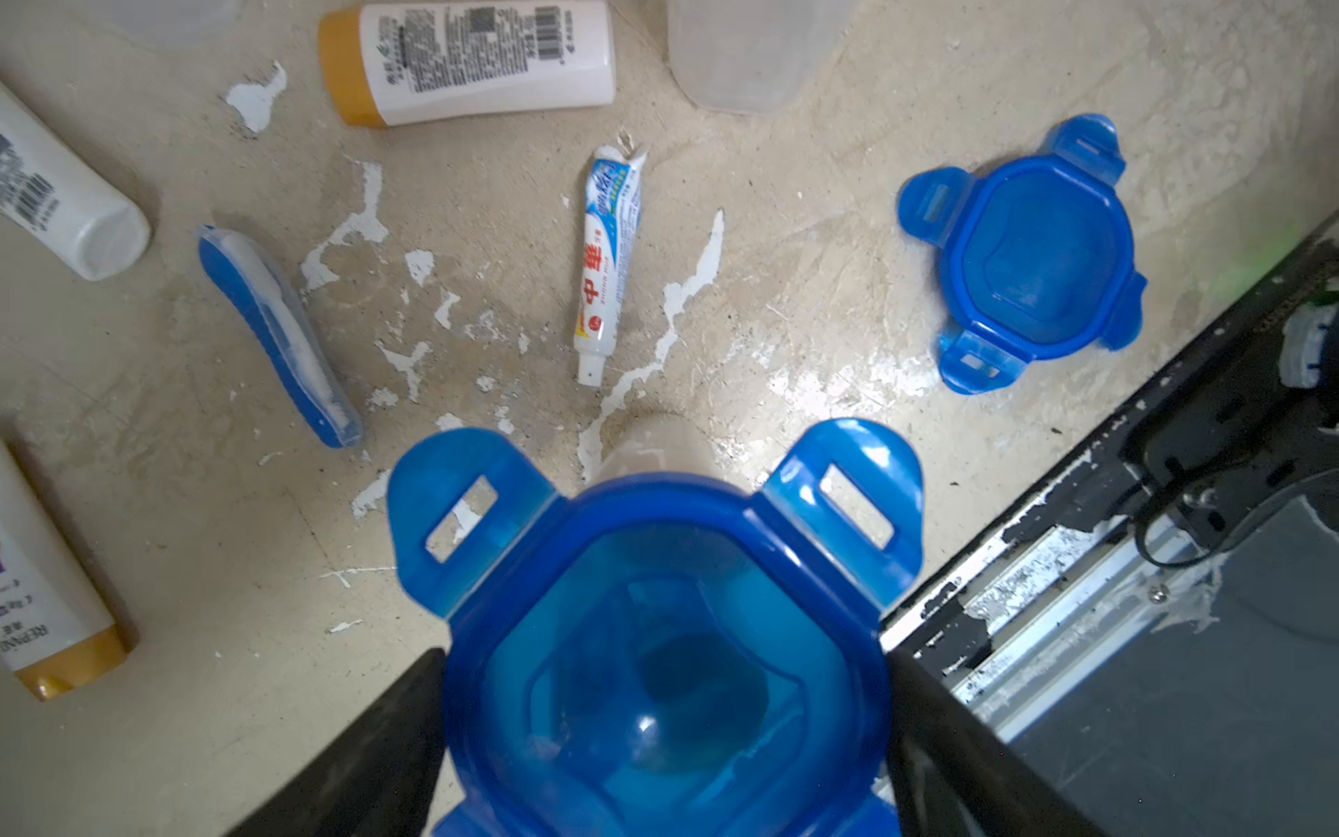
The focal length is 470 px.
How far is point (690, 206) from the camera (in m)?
0.221
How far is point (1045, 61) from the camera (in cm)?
21.4
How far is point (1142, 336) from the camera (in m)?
0.228
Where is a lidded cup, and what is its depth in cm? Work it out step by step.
Position in the image: (651, 552)
Opposite edges: (448, 627), (879, 627)
Size in pixels = 879 - 448 = 431 px
True size ≈ 7.8 cm
Depth = focal length × true size / size in pixels = 470 × 7.8 / 431 = 8.5 cm
